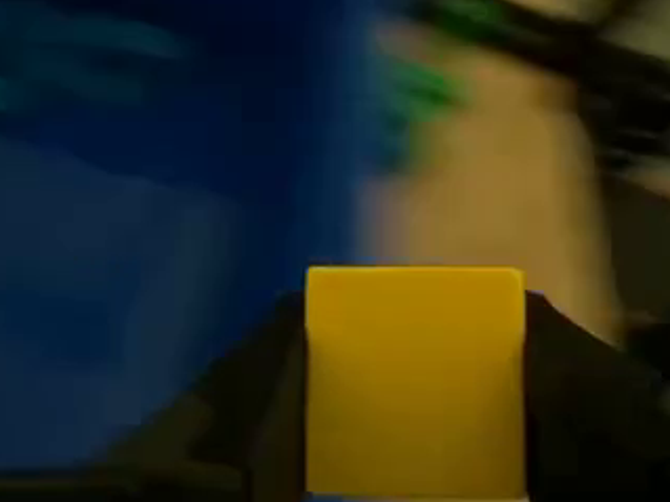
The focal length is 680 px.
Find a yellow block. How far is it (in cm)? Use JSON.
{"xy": [414, 330], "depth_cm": 9.1}
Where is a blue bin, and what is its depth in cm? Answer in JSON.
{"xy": [17, 290], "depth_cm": 40.2}
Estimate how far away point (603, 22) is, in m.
0.69
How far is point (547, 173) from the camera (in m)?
0.64
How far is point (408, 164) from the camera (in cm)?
57.5
